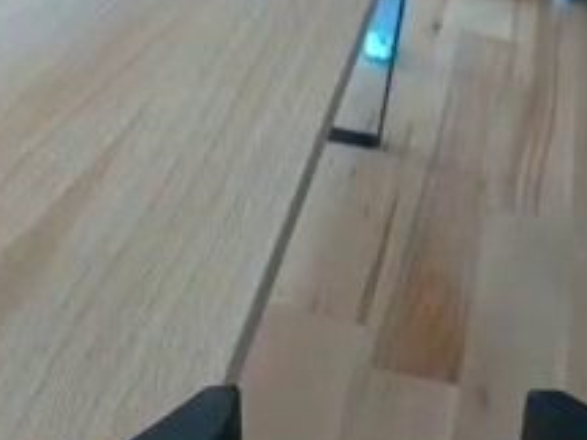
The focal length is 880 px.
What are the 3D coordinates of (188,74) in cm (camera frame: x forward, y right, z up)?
(26.1, -3.0, 4.2)

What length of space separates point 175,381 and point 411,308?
22.9 centimetres

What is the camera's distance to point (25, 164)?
0.228 metres

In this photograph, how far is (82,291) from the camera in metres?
0.197

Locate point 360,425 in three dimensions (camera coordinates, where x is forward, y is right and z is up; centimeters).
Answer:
(34.8, 2.7, -8.2)

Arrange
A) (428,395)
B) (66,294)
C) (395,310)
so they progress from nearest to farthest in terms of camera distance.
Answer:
(66,294) → (428,395) → (395,310)

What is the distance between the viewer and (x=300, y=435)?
1.126ft

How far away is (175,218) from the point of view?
216mm

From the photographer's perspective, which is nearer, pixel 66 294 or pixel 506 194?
pixel 66 294

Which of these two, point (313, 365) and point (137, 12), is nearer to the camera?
point (137, 12)

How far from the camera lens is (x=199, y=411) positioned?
0.316ft

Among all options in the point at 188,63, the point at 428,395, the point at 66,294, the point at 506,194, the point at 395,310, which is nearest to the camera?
the point at 66,294

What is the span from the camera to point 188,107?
250 millimetres

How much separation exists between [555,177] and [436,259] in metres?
0.098

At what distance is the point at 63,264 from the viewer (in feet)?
0.665

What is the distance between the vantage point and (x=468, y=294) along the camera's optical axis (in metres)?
0.405

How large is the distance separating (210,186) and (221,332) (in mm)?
48

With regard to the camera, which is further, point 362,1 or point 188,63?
point 362,1

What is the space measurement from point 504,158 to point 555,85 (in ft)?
0.284

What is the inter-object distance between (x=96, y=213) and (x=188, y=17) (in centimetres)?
9.4

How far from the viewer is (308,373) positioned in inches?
14.43

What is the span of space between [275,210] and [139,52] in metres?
0.079

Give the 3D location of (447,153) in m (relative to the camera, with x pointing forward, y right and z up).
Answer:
(0.481, 0.084, 0.036)
